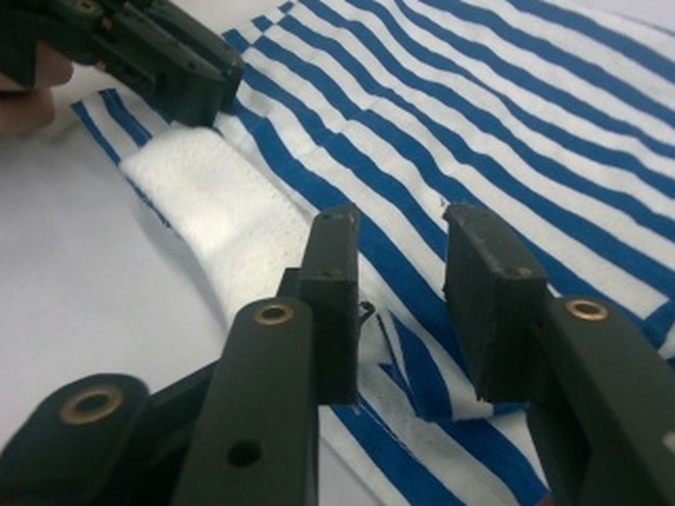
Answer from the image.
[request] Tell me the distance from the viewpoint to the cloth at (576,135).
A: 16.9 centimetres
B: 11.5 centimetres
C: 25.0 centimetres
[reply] A
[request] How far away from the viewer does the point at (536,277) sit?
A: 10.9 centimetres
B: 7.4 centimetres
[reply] B
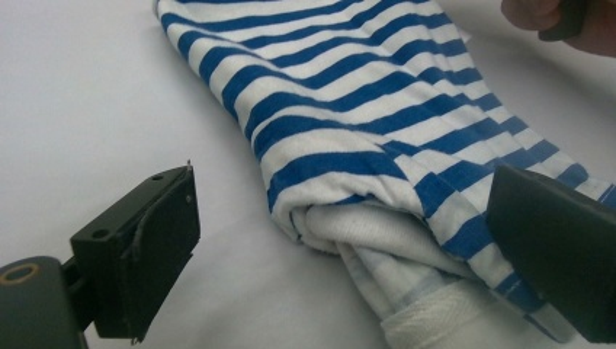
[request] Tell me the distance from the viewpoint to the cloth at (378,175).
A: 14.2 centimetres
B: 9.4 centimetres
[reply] B
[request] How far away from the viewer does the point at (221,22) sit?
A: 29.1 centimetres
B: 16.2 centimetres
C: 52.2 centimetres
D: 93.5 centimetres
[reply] B
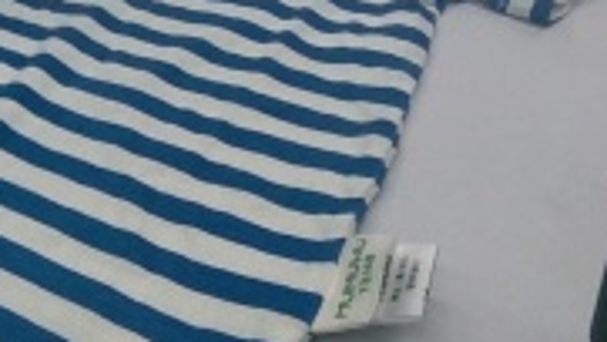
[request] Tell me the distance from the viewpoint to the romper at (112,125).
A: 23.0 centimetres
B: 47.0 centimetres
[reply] A
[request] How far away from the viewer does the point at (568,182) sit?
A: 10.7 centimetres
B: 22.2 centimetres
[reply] B
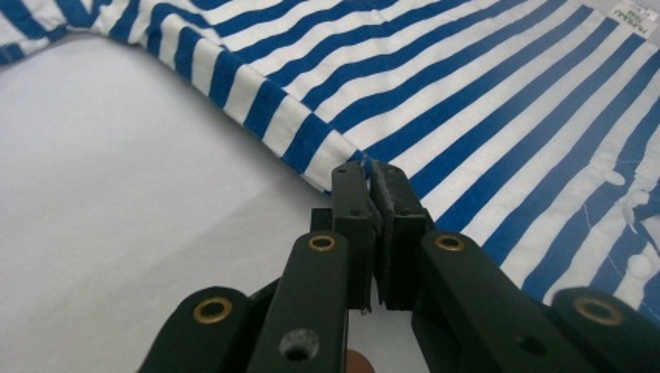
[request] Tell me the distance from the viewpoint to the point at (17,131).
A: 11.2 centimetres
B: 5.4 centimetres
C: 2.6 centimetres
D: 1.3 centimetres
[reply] A
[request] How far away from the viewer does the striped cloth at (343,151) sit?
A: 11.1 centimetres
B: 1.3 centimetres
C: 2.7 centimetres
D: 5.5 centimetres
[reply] A
